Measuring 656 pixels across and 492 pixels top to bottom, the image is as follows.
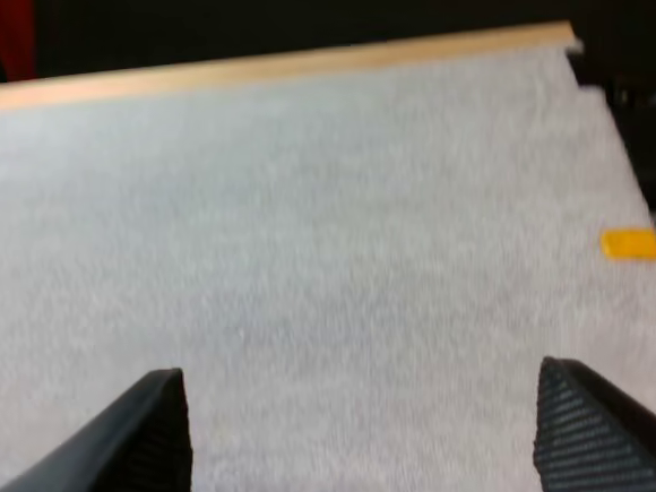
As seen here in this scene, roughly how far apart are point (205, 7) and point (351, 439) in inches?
40.25

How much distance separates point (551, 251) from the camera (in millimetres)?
479

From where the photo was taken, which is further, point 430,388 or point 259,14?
point 259,14

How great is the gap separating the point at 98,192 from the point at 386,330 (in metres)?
0.315

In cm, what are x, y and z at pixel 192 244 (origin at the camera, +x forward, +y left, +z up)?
(54.4, 10.7, 0.1)

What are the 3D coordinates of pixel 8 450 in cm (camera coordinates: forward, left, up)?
(42.2, 19.6, -12.6)

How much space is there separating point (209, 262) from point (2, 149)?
31.9 centimetres

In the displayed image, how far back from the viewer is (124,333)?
0.482 m

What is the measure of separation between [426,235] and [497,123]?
0.157 m

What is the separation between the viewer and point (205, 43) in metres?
1.263

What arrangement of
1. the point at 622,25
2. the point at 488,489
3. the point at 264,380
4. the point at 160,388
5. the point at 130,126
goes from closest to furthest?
the point at 160,388 → the point at 488,489 → the point at 264,380 → the point at 130,126 → the point at 622,25

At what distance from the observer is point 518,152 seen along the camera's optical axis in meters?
0.572

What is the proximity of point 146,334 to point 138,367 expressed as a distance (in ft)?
0.095

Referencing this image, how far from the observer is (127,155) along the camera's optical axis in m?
0.659

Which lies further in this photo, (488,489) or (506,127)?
(506,127)

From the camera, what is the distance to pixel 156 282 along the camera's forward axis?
518mm

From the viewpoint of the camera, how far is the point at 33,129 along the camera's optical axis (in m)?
0.726

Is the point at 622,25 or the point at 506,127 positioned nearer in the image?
the point at 506,127

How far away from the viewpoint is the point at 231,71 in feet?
2.470

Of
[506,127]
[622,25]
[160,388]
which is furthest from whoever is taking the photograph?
[622,25]

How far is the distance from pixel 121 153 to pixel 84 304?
0.203 meters

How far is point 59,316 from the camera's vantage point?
50.6 centimetres

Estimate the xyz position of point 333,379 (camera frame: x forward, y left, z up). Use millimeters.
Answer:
(424, -3, -82)
